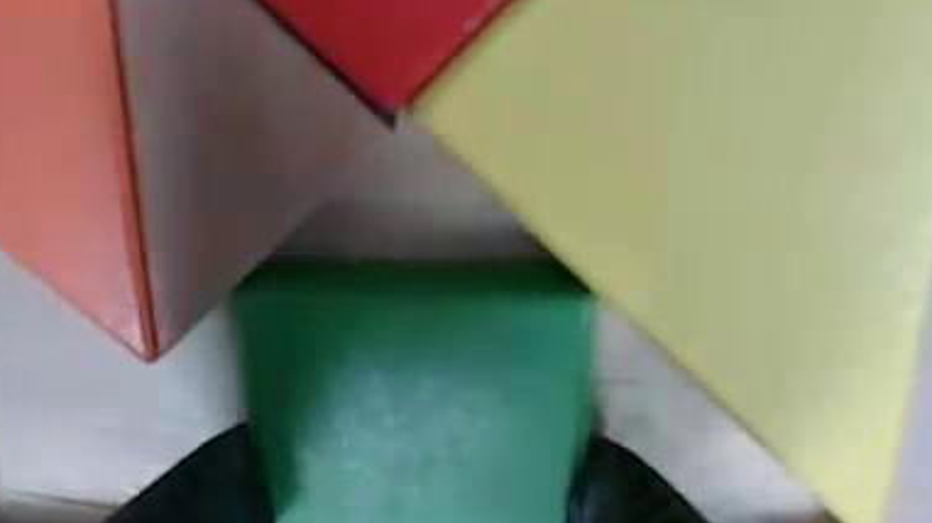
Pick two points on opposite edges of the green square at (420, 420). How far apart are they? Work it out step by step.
Actual size ≈ 3.7 cm
Opposite edges: (249, 418), (587, 422)
Size in the image = sqrt((587 - 249)^2 + (422 - 418)^2) = 338 px
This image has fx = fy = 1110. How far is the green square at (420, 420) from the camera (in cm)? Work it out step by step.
Distance from the camera = focal length * actual size / size in the image = 1110 * 3.7 / 338 = 12.2 cm
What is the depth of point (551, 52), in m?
0.10
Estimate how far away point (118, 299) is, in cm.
11.3
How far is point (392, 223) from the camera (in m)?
0.12
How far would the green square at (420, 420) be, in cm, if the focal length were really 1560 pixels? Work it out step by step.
Distance from the camera = focal length * actual size / size in the image = 1560 * 3.7 / 338 = 17.1 cm
